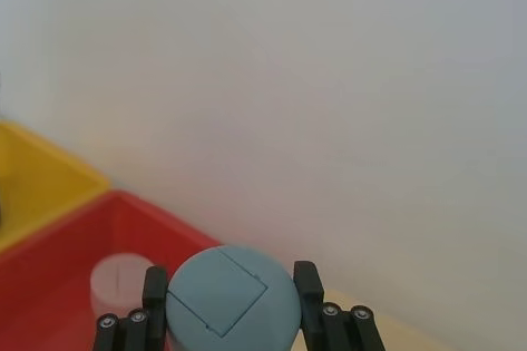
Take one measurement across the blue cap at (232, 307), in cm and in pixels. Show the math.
True size ≈ 4.6 cm
Edges: (166, 310), (299, 305)
Apparent size = √((299 − 166)² + (310 − 305)²) = 133 px
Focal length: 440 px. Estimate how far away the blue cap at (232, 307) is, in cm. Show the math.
Distance from the camera = focal length × true size ÷ apparent size = 440 × 4.6 ÷ 133 = 15.2 cm
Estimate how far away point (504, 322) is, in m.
0.354
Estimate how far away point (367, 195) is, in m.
0.372
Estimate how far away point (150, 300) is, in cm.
15.3
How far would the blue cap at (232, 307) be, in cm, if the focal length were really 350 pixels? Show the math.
Distance from the camera = focal length × true size ÷ apparent size = 350 × 4.6 ÷ 133 = 12.1 cm
